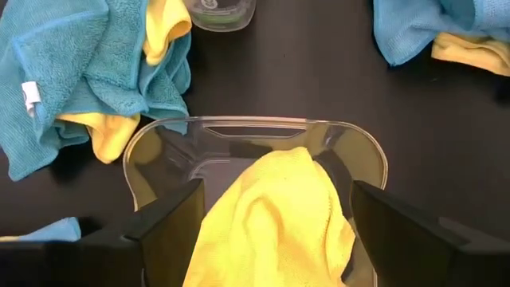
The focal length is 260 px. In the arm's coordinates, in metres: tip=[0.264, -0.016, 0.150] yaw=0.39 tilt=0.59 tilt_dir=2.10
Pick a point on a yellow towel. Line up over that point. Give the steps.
Yellow towel: at (274, 215)
Where the gripper would land: (281, 196)
Offset right in the image ≈ -0.005 m
Offset up in the image ≈ -0.014 m
Image right, in the arm's axes = (cos(yaw), sin(yaw)) = (cos(0.39), sin(0.39)) = (0.925, 0.380)
Image up, in the arm's axes = (-sin(yaw), cos(yaw)) = (-0.380, 0.925)
Move = offset right × image right + offset up × image up = -0.005 × (0.925, 0.380) + (-0.014) × (-0.380, 0.925) = (0.001, -0.015) m
New position = tip + move = (0.264, -0.016) + (0.001, -0.015) = (0.265, -0.031) m
Distance to move = √(0.001² + (-0.015)²) = 0.015 m
Lined up to begin with (within 0.02 m)? 0.015 < 0.02, so yes
